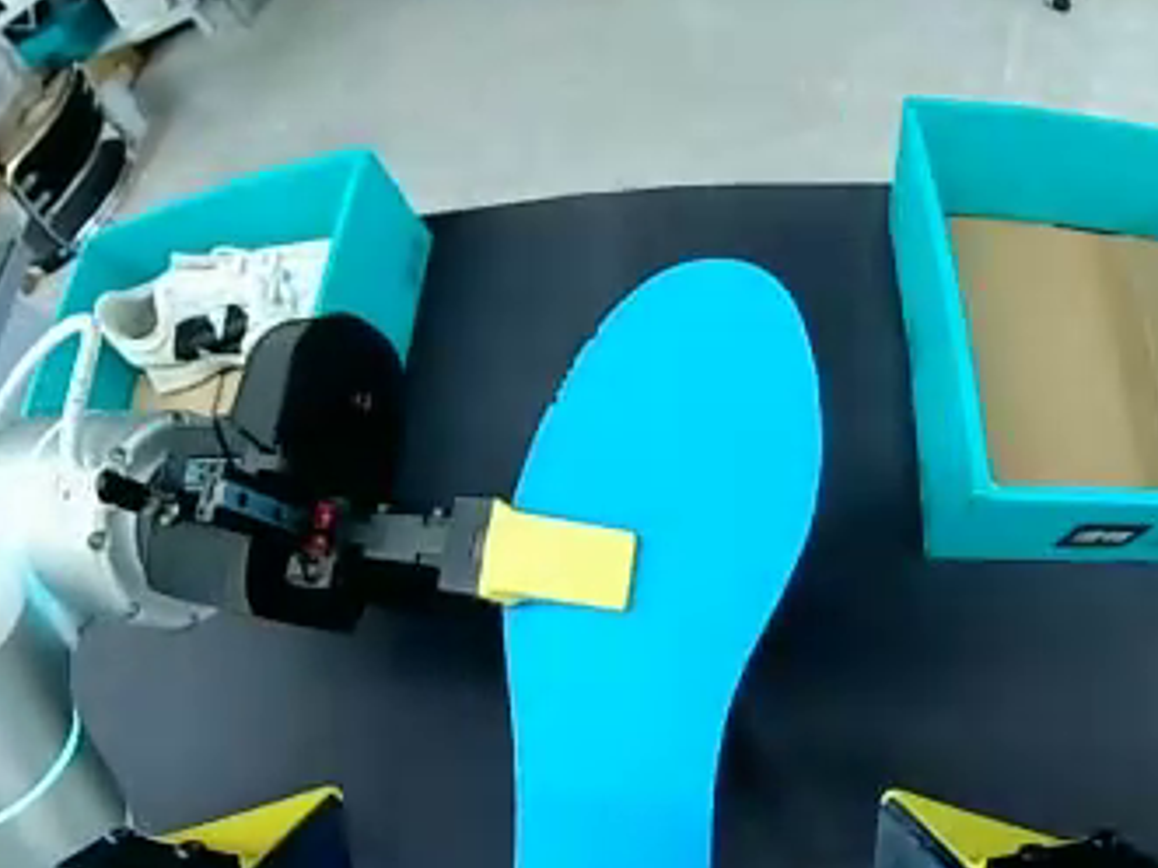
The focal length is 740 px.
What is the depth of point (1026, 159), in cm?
44.3
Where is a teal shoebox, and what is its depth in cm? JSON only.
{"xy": [1061, 180], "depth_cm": 45.6}
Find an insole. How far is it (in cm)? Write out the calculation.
Position in the image: (680, 435)
Edges: (505, 630), (736, 686)
Size in the image = √((736 - 505)² + (686 - 630)²) = 238 px
Actual size ≈ 6.8 cm
Depth = focal length × actual size / size in the image = 740 × 6.8 / 238 = 21.1 cm
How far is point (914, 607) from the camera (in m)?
0.47
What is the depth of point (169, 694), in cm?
57.3
